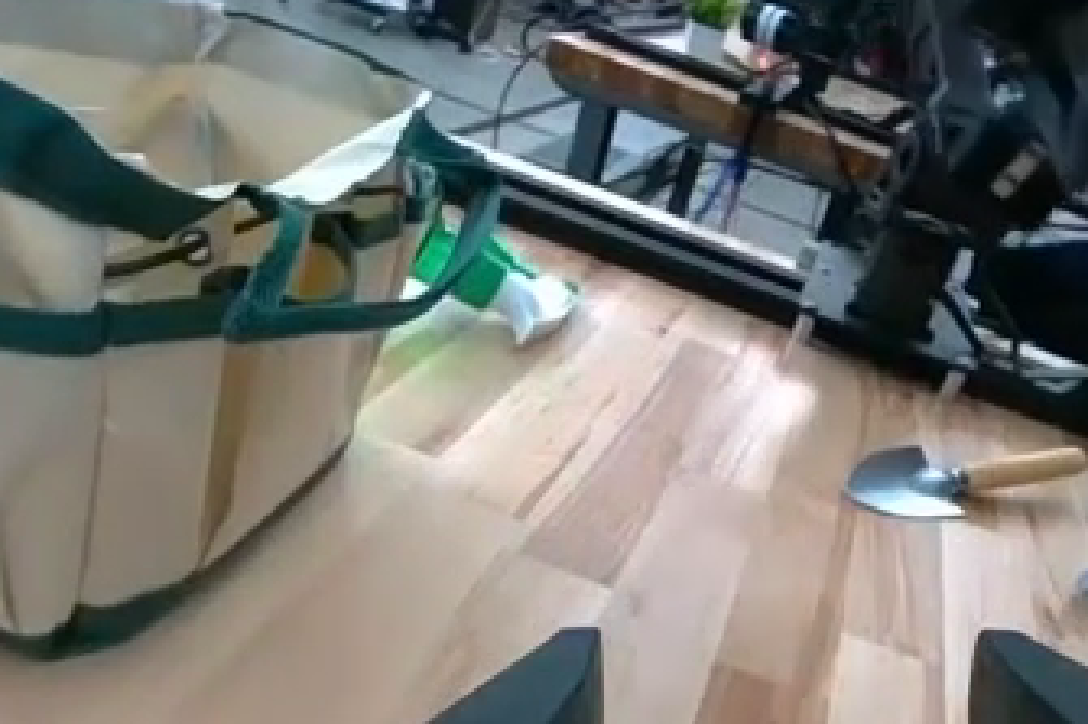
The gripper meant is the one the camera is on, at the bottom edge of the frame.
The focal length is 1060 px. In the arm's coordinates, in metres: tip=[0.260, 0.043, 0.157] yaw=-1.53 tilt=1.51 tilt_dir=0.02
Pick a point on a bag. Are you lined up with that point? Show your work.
Bag: pixel (108, 189)
Where the gripper would land, going straight down: below the picture
Error right in the picture ≈ -0.142 m
Error up in the picture ≈ 0.143 m
Picture right, in the arm's axes = (cos(yaw), sin(yaw)) = (cos(-1.53), sin(-1.53)) = (0.041, -0.999)
Picture up, in the arm's axes = (-sin(yaw), cos(yaw)) = (0.999, 0.041)
Move = error right × picture right + error up × picture up = -0.142 × (0.041, -0.999) + 0.143 × (0.999, 0.041) = (0.137, 0.148) m
Goal = tip + move = (0.260, 0.043) + (0.137, 0.148) = (0.397, 0.191) m
Distance to move = √(0.137² + 0.148²) = 0.202 m
Lined up (within 0.02 m)? 0.202 ≥ 0.02, so no
